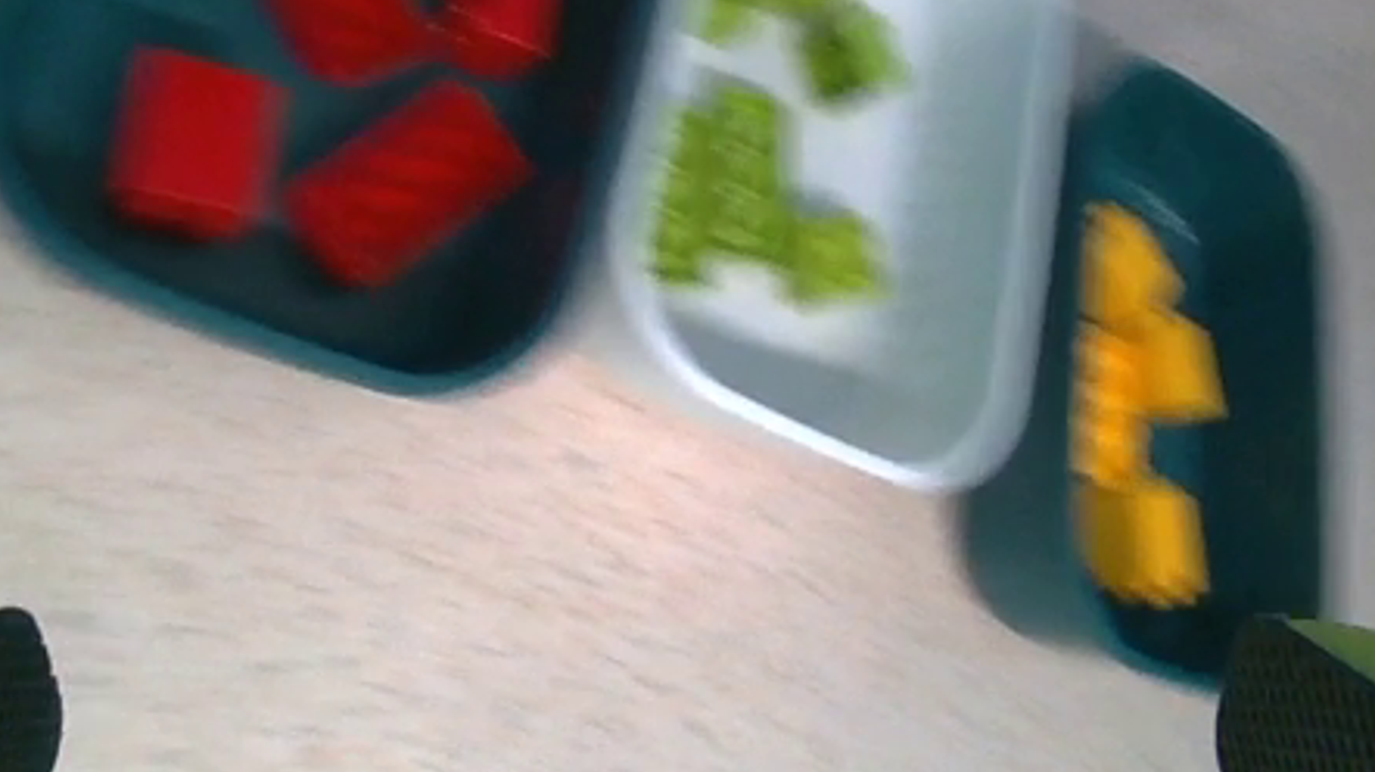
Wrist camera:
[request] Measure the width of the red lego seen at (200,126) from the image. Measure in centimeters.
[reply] Best guess: 3.8cm.
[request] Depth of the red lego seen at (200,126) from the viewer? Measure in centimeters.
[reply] Close to 31.4cm.
